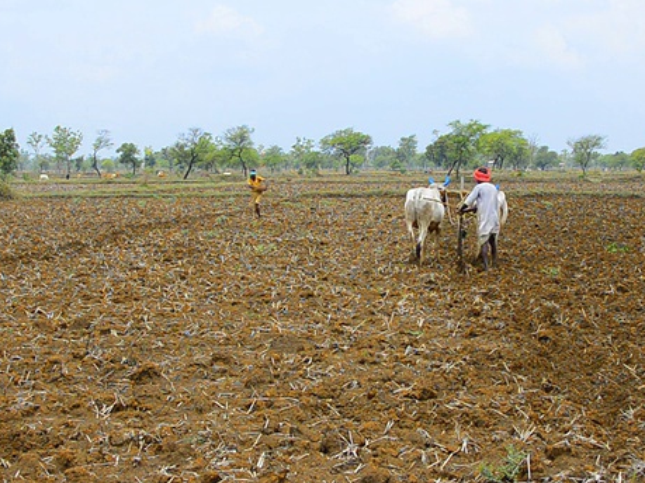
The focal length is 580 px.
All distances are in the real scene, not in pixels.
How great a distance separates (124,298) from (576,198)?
1975 cm

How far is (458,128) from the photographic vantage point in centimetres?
5291

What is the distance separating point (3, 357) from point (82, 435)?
2263 mm

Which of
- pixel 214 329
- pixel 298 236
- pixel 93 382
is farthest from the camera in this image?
pixel 298 236

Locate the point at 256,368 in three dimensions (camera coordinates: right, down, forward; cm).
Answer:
(-66, 126, 571)

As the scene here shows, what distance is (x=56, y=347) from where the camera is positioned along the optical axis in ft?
20.8

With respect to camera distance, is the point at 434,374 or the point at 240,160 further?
the point at 240,160

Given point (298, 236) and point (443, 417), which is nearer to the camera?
point (443, 417)

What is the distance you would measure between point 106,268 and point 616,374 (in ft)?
27.0

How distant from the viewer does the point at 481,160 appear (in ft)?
229

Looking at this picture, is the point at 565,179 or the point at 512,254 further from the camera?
the point at 565,179

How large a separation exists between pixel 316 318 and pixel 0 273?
6290mm

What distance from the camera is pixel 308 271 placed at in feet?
32.6

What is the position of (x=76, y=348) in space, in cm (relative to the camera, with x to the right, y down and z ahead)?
(-273, 119, 631)

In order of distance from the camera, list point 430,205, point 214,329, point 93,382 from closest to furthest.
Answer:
point 93,382 < point 214,329 < point 430,205

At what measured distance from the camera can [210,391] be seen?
206 inches

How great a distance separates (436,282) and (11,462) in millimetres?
6434

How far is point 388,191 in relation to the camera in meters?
27.9

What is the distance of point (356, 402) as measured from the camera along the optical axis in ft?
16.2

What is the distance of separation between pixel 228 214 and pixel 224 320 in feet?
39.8

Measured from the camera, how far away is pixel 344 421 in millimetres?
4607

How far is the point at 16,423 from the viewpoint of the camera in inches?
182

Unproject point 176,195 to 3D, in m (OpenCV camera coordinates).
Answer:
(-7.06, -2.20, 27.64)
